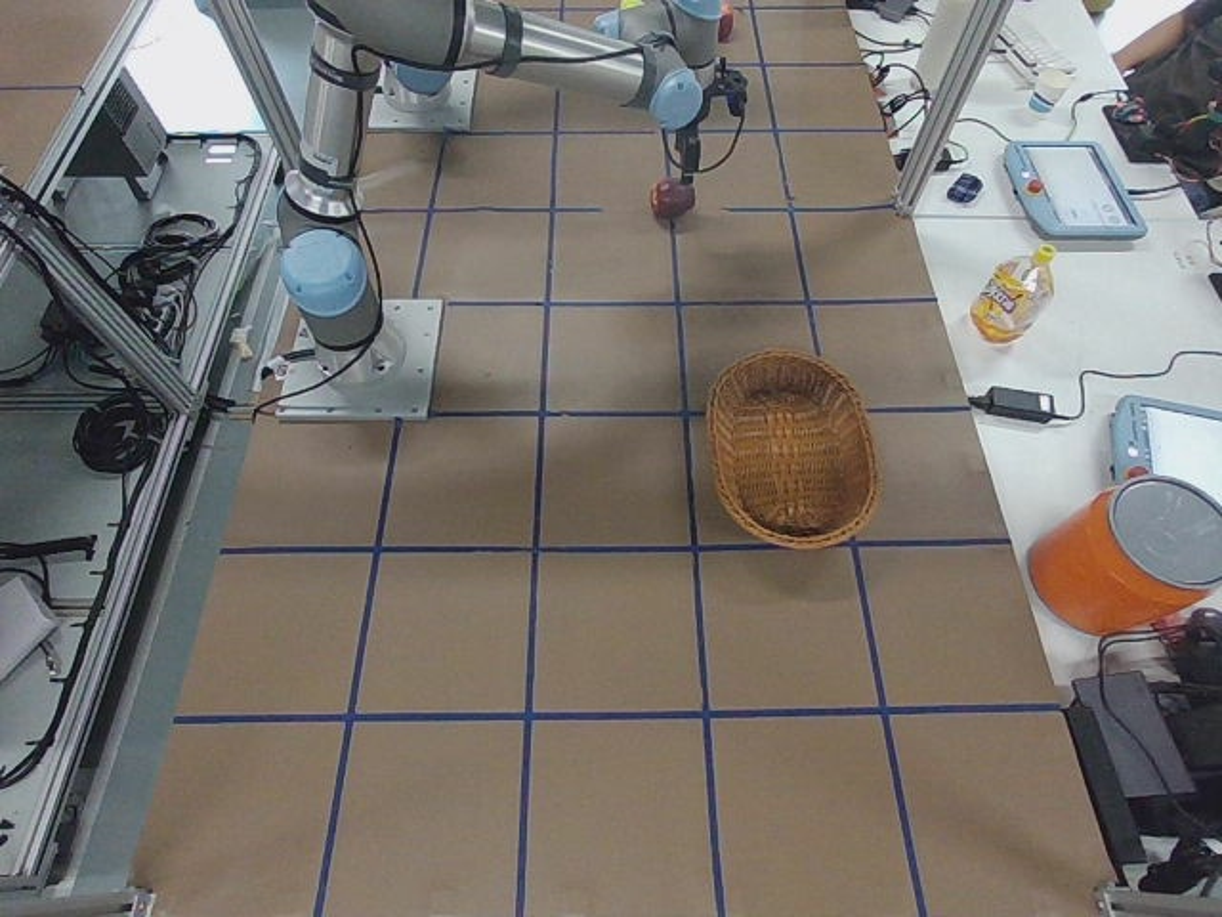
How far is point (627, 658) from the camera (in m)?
0.981
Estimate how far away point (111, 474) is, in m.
1.866
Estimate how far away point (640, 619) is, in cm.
100.7
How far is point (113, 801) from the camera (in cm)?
162.5
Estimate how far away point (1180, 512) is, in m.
0.939
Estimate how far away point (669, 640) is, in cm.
99.5
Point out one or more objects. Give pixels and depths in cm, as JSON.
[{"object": "black power adapter", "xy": [1037, 407], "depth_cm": 125.3}, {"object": "orange bucket with lid", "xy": [1133, 554], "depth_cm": 91.7}, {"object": "aluminium frame post", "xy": [980, 37], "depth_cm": 110.1}, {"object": "coiled black cable", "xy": [121, 434], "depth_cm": 198.9}, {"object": "black electronics box", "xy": [1127, 746], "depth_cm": 91.9}, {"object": "brown wicker basket", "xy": [795, 447], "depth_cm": 111.9}]
